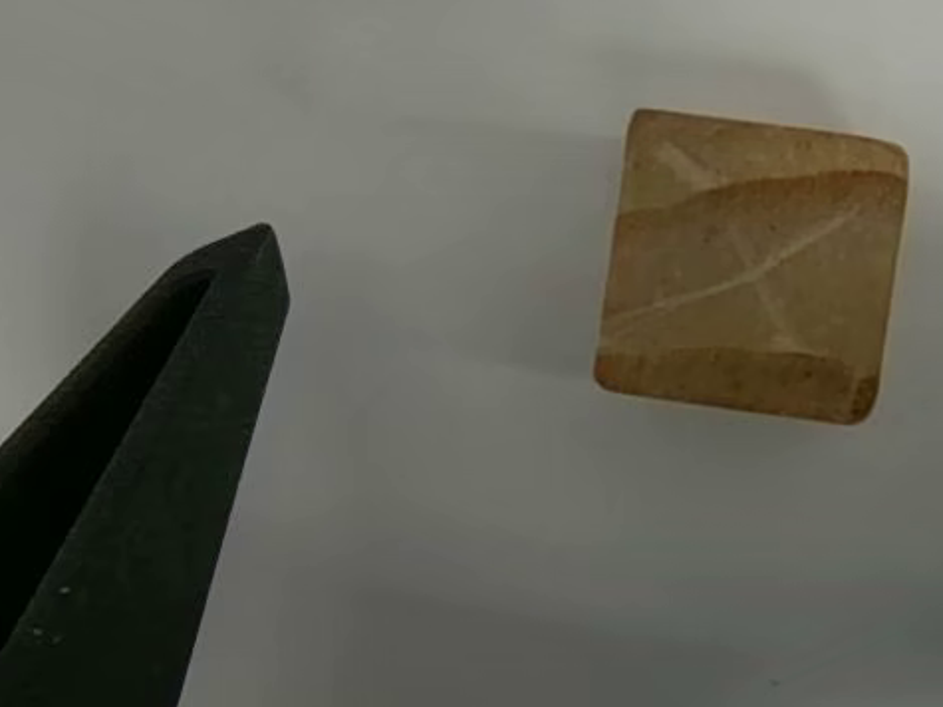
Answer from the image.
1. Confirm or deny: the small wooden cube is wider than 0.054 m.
No
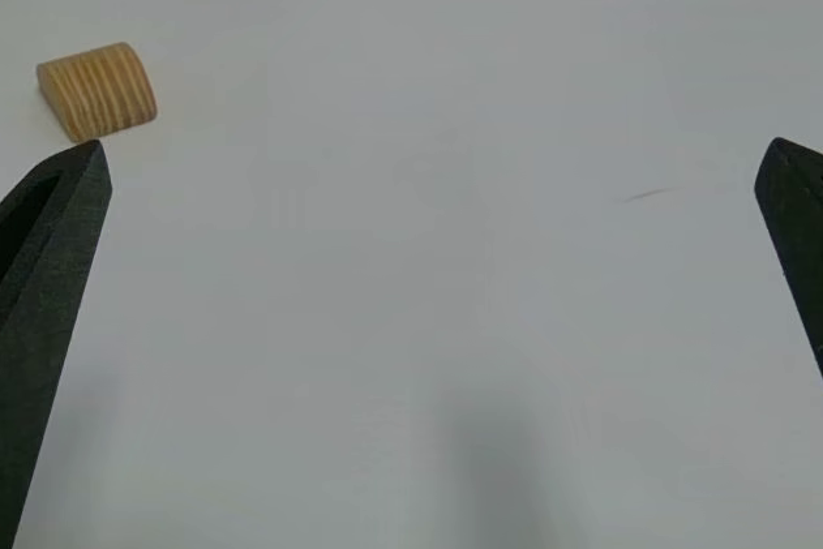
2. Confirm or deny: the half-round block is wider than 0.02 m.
Yes
